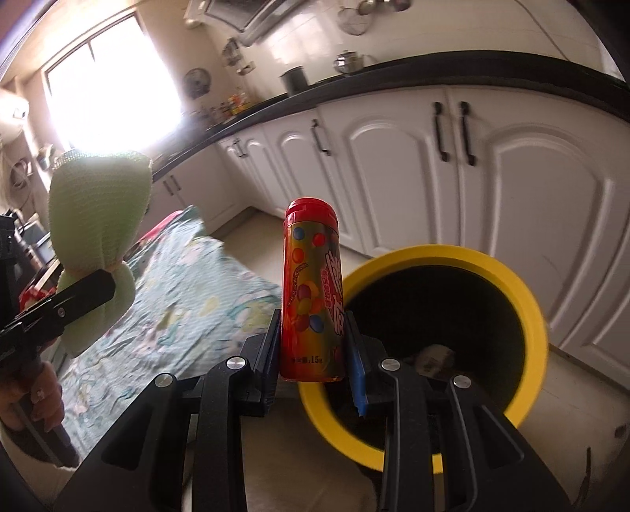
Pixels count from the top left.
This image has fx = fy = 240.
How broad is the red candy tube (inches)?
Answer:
1.1
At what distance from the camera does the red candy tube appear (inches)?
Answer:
3.6
